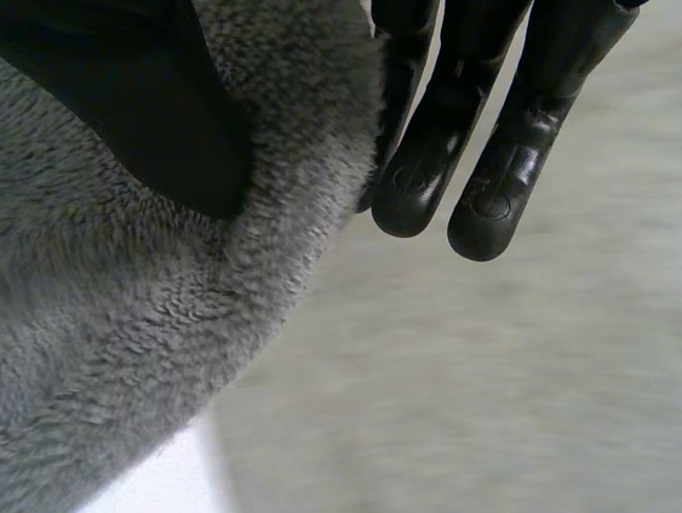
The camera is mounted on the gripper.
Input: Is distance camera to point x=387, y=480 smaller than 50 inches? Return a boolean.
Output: True
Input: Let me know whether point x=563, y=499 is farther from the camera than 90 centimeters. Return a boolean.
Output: False
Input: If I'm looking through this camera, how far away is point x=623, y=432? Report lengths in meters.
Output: ~0.527 meters
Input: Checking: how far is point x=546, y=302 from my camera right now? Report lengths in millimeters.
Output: ~550 millimeters
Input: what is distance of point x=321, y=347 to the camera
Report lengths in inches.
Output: ~22.7 inches
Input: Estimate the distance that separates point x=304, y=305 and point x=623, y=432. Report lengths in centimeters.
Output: ~38.3 centimeters
